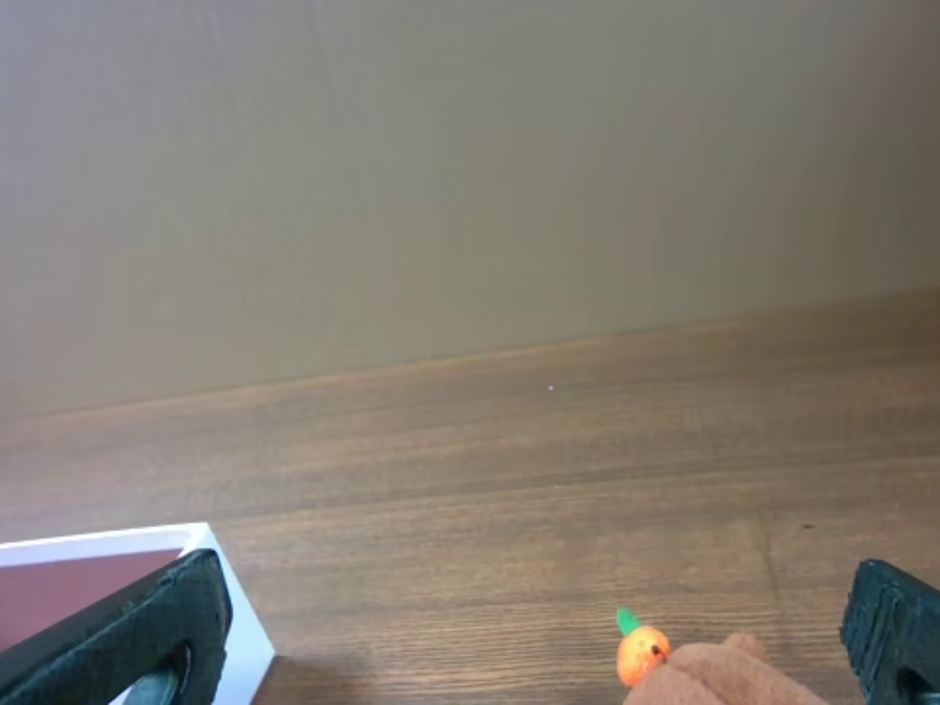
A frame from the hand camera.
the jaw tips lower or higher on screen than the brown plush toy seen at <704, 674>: Higher.
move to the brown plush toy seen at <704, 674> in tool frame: Right: 49 millimeters, down: 106 millimeters and forward: 68 millimeters.
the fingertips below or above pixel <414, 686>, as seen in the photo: Above.
